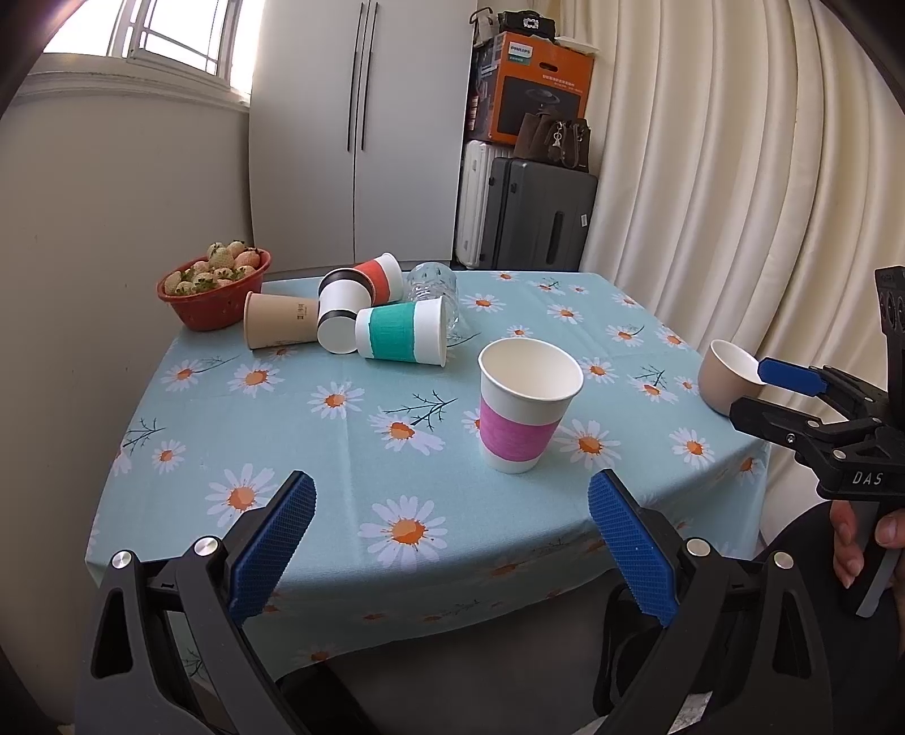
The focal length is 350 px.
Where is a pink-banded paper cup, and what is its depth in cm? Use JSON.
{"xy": [525, 404], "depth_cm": 22.2}
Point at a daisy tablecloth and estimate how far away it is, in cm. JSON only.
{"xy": [339, 453], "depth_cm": 27.8}
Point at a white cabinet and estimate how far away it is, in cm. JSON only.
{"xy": [361, 130], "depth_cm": 123.4}
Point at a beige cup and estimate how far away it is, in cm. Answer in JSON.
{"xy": [727, 375], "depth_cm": 32.7}
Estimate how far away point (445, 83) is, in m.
1.178
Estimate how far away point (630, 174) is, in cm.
102.1
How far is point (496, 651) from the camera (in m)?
0.466
